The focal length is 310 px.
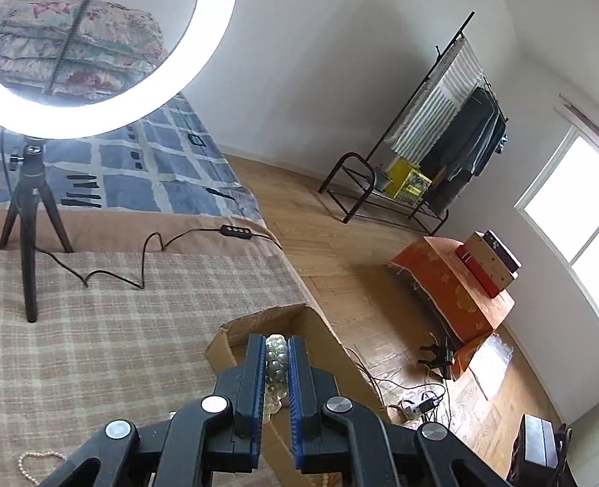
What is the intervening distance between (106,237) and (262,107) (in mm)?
1505

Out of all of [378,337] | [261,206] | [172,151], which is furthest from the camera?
[261,206]

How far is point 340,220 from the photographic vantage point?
198.4 cm

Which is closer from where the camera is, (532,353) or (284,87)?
(284,87)

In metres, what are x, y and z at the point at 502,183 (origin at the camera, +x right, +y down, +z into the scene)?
(2.179, -0.673, 2.761)

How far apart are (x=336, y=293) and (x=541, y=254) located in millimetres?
2625

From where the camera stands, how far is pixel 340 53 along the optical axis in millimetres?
1641

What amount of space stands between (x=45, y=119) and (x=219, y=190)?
0.573m

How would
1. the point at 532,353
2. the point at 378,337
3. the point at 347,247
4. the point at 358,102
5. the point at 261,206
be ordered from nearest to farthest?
the point at 378,337 < the point at 261,206 < the point at 347,247 < the point at 358,102 < the point at 532,353

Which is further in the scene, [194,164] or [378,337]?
[378,337]

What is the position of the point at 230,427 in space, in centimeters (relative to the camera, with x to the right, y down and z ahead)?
(-1.8, 4.8, 7.0)

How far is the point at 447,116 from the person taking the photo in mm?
1933

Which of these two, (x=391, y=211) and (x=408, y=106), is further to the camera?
(x=391, y=211)

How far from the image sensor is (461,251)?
5.950ft

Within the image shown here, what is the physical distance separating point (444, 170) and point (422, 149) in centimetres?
30.4

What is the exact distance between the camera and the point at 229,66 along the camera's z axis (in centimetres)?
141.1

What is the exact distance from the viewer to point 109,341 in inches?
12.28

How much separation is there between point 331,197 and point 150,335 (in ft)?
6.430

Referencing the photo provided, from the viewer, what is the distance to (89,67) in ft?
2.261

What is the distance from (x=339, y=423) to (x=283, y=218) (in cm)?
151.8

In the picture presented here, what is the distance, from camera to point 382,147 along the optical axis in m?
2.259

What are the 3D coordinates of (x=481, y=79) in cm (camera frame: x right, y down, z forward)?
(138.6, -124.9, 179.8)

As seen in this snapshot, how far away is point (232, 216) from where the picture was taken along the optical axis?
0.704m
